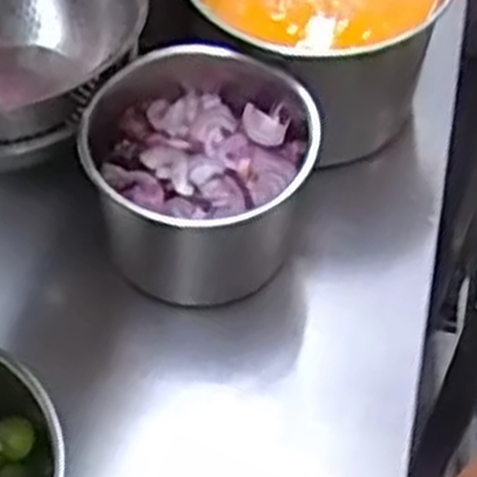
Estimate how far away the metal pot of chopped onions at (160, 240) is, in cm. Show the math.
Edges: (197, 44), (197, 306)
True size: about 18.6 cm
Size in pixels = 306 - 44 = 262 px
Focal length: about 970 px
Distance = focal length * true size / size in pixels = 970 * 18.6 / 262 = 68.9 cm
